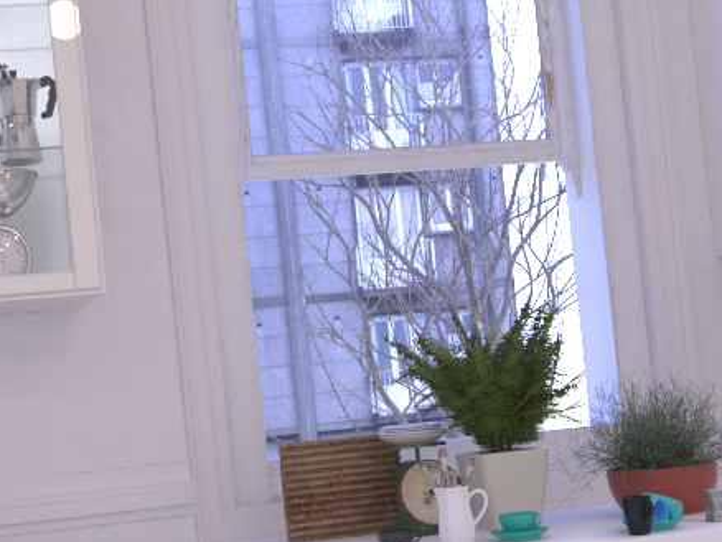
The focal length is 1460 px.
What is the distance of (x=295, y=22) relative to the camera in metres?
4.04

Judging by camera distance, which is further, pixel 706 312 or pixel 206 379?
pixel 706 312

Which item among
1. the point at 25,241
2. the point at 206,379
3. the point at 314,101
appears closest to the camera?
the point at 25,241

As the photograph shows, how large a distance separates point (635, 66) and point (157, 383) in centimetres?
161

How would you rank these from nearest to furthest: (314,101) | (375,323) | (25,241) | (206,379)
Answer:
(25,241), (206,379), (314,101), (375,323)

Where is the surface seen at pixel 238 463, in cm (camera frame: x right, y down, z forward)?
(-31, 49, 373)

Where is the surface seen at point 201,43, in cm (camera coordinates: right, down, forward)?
(-41, -59, 382)

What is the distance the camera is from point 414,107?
13.6ft

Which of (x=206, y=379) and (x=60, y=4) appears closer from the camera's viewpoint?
(x=60, y=4)

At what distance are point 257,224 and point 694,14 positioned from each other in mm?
3376

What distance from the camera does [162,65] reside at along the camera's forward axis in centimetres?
373

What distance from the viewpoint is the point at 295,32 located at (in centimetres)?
404

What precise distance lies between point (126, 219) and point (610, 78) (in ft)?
4.74

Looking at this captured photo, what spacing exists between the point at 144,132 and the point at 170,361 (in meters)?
0.58

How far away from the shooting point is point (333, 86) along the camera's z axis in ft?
13.3

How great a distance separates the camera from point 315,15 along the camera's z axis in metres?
4.06

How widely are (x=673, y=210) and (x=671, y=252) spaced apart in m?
0.12

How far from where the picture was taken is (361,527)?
3451 millimetres

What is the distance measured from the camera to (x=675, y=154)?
13.8ft

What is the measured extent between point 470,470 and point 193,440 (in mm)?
915

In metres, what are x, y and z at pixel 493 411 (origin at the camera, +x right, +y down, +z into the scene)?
(0.29, 0.31, 3.28)

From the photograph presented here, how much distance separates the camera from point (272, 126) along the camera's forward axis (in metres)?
3.98

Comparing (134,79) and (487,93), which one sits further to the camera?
(487,93)
